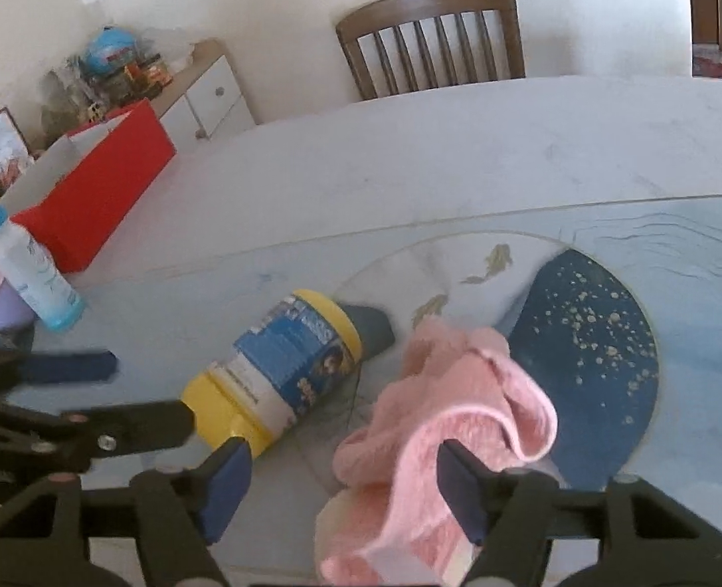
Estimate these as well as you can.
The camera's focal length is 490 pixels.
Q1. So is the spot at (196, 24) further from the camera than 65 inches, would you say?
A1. No.

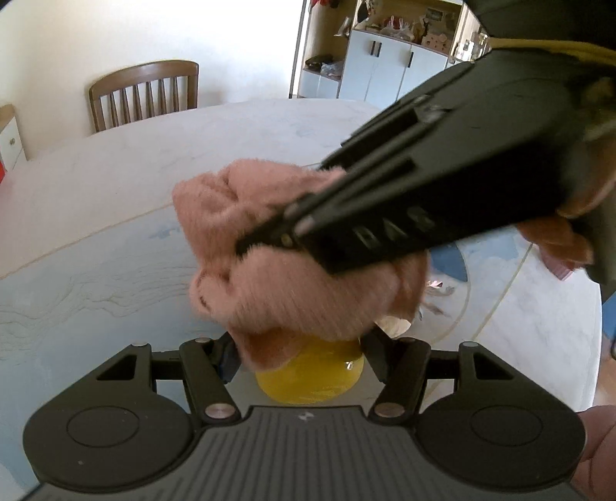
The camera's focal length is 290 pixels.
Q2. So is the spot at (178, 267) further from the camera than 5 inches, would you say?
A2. Yes.

